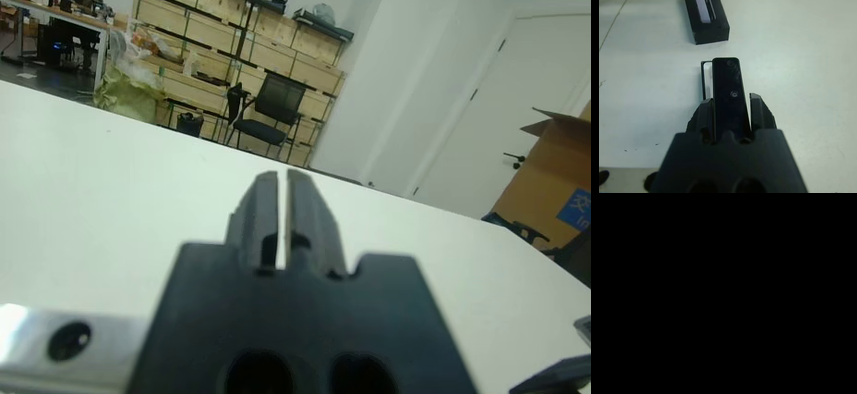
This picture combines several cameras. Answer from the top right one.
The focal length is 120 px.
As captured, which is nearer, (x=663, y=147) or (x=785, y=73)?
(x=663, y=147)

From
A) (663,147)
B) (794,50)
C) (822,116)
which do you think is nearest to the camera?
(663,147)

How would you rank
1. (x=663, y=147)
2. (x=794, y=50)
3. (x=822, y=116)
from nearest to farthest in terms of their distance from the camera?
(x=663, y=147) → (x=822, y=116) → (x=794, y=50)

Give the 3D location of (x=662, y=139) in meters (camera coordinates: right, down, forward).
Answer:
(-0.082, 0.053, 0.153)

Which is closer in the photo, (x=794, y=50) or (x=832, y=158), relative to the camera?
(x=832, y=158)

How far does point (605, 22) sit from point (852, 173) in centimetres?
44.2

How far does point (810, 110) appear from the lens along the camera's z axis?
179 mm

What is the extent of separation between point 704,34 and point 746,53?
6.8cm

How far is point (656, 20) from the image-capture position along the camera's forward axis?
21.1cm

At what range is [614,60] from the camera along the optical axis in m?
0.183

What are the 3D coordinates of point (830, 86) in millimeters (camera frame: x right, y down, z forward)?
(164, -17, 194)

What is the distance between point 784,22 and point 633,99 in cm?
27.5

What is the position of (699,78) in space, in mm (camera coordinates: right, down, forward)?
(-41, -25, 183)

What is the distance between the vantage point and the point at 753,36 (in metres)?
0.214

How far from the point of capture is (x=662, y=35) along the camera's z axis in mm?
202

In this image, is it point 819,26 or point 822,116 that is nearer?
point 822,116

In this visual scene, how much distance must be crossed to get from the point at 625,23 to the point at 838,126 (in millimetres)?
368

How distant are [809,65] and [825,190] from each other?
0.184m

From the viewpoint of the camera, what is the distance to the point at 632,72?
0.179m

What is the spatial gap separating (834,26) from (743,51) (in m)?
0.196

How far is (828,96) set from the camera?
189 mm

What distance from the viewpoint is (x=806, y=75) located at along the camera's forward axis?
197 mm

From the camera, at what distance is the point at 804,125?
0.562 ft
